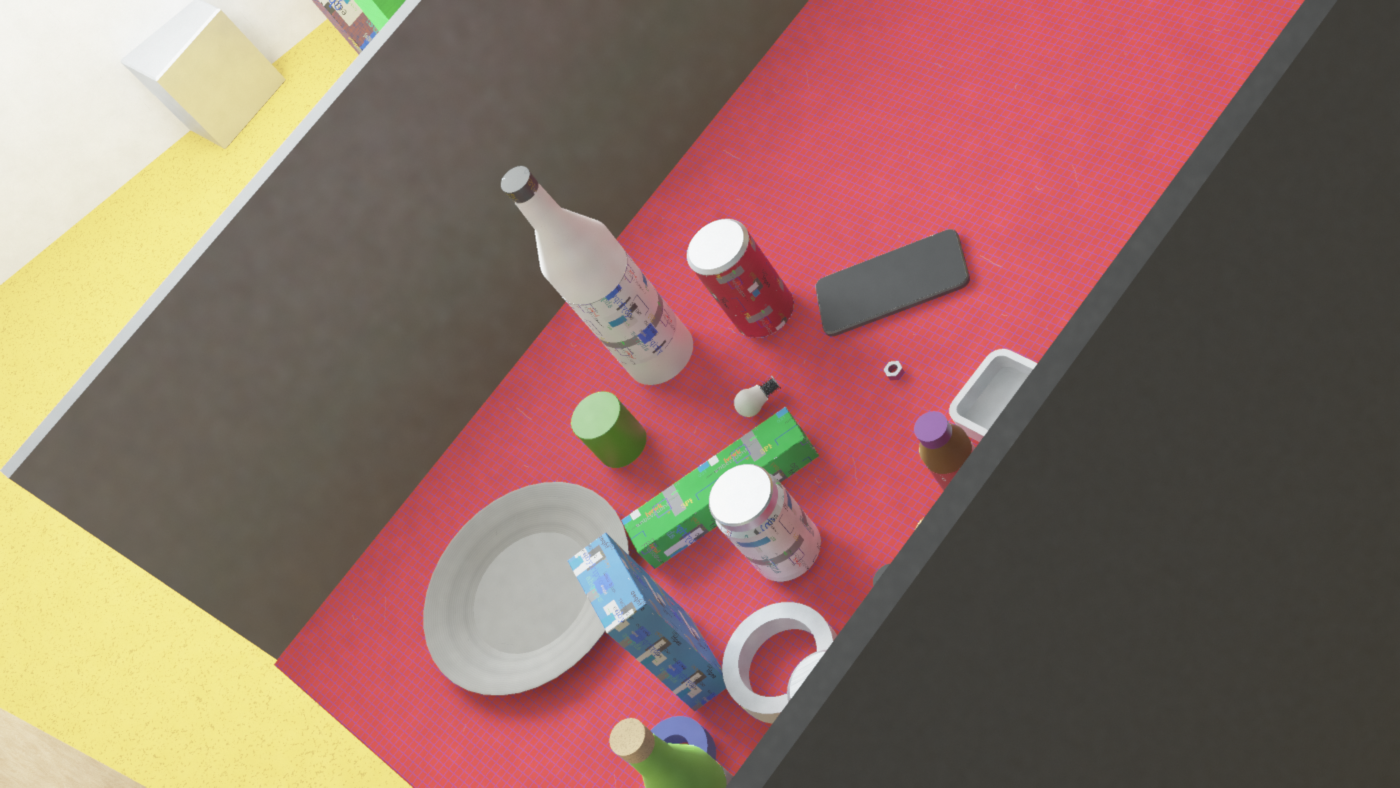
Which is farther from the spot the photo was taken from, the bottle at (x=603, y=284) or pixel (x=638, y=185)?
pixel (x=638, y=185)
Let me check the distance from the nut at (x=891, y=368) to pixel (x=827, y=689).
72cm
What's the 3D distance the phone at (x=892, y=282) to the jar at (x=764, y=522)?
33cm
